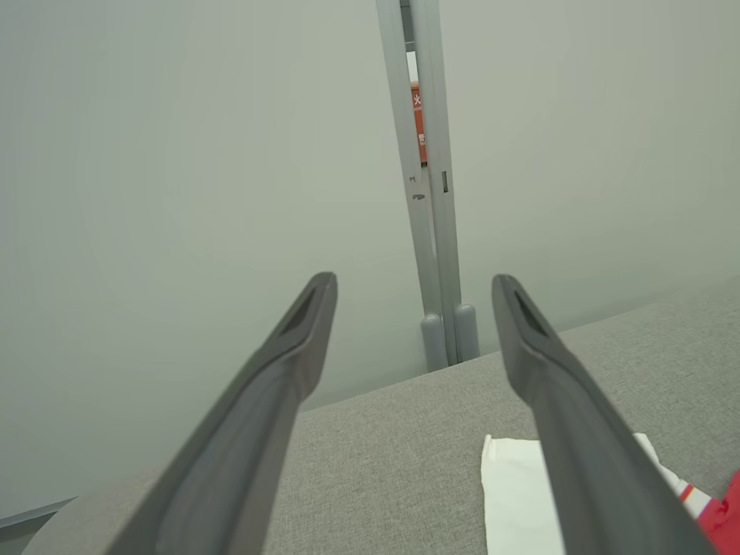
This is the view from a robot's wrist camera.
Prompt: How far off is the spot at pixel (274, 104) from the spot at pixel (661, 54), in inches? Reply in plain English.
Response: Straight-line distance, the spot at pixel (661, 54) to the spot at pixel (274, 104): 24.7 inches.

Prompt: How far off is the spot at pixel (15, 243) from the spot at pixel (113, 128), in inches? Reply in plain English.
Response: Straight-line distance, the spot at pixel (113, 128) to the spot at pixel (15, 243): 8.2 inches.

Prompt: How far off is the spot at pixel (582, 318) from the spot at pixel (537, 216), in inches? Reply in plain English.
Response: Straight-line distance, the spot at pixel (537, 216) to the spot at pixel (582, 318): 11.3 inches.

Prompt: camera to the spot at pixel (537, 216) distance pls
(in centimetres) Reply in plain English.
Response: Measured from the camera, the spot at pixel (537, 216) is 64.9 centimetres away.

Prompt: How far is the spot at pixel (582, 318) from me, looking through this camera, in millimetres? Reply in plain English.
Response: Looking through the camera, the spot at pixel (582, 318) is about 779 millimetres away.

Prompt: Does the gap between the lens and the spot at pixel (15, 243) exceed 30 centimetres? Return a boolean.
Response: True

